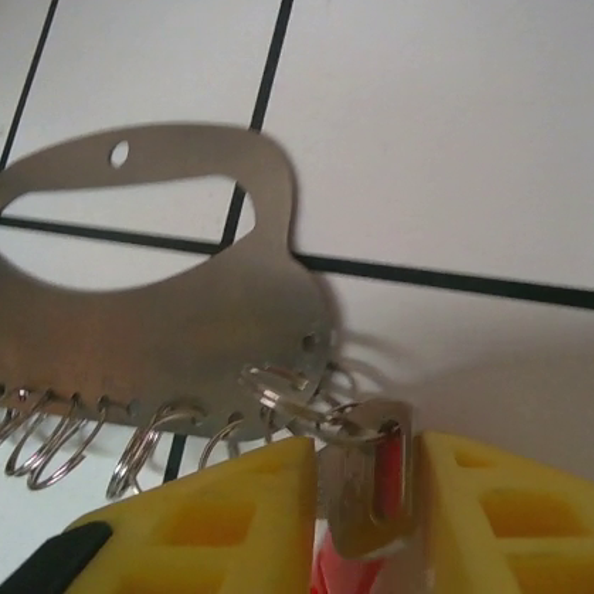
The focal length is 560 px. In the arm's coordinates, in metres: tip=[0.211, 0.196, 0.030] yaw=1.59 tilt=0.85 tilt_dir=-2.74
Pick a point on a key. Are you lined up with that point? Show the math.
Key: pixel (369, 488)
Going straight down, the gripper lands at: (389, 463)
Gap right in the image: about -0.004 m
Gap up in the image: about -0.005 m
Image right, in the arm's axes = (cos(yaw), sin(yaw)) = (cos(1.59), sin(1.59)) = (-0.019, 1.000)
Image up, in the arm's axes = (-sin(yaw), cos(yaw)) = (-1.000, -0.019)
Move = gap right * image right + gap up * image up = -0.004 * (-0.019, 1.000) + (-0.005) * (-1.000, -0.019) = (0.005, -0.004) m
New position = tip + move = (0.211, 0.196) + (0.005, -0.004) = (0.216, 0.192) m
Distance to move = sqrt(0.005^2 + (-0.004)^2) = 0.006 m
Lined up (within 0.02 m)? 0.006 < 0.02, so yes
